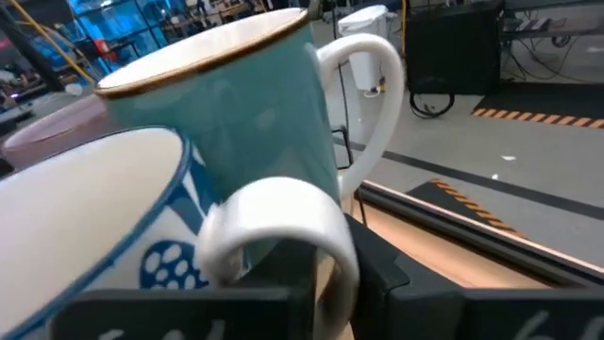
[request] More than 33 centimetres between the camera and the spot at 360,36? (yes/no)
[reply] No
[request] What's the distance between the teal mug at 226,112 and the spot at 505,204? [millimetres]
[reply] 1558 millimetres
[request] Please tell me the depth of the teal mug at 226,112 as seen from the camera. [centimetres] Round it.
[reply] 11 centimetres
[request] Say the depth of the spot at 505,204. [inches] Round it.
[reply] 53 inches
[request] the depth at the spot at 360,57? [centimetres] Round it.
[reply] 262 centimetres
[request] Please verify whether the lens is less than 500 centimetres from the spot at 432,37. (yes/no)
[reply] Yes
